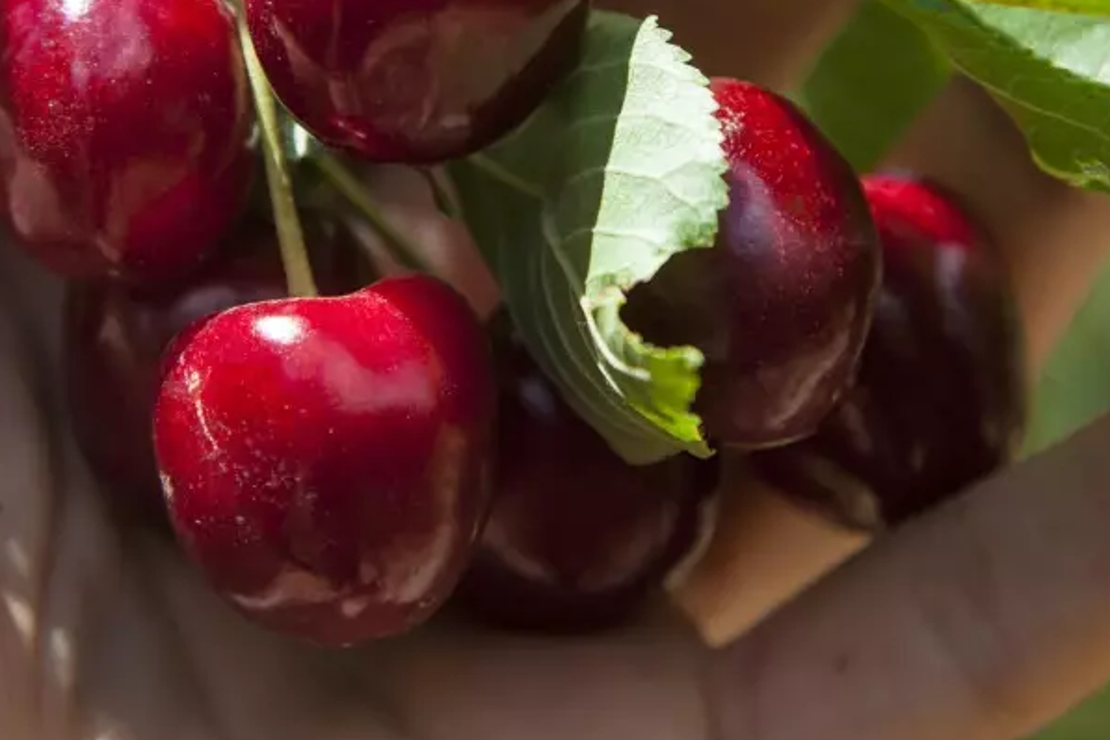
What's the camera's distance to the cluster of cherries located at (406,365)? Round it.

about 0.19 m

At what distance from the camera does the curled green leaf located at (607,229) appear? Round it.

about 0.18 m

